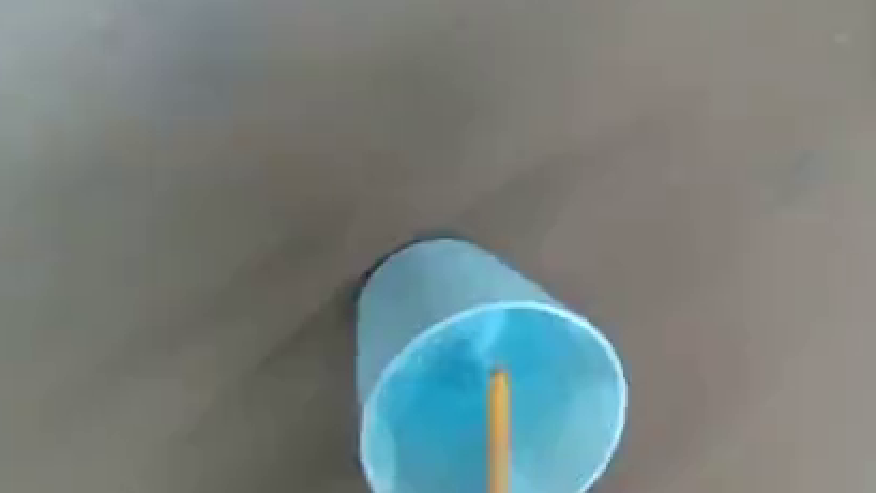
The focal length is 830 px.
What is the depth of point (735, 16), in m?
0.294
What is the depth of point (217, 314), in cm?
27.2
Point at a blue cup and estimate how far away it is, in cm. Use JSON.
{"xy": [448, 316], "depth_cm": 19.7}
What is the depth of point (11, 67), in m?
0.229
